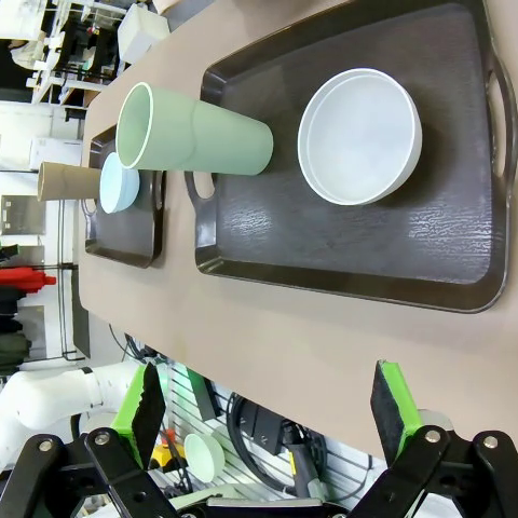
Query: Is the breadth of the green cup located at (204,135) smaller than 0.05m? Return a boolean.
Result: false
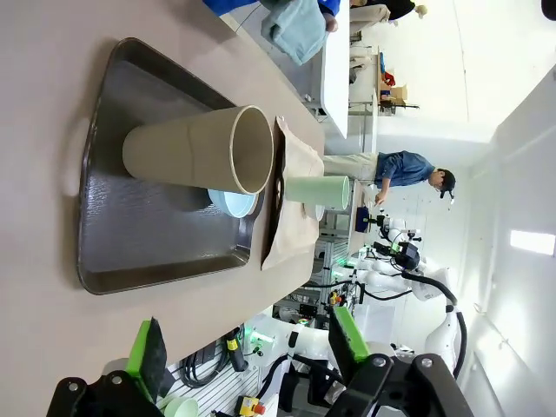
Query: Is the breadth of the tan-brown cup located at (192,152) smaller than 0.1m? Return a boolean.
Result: true
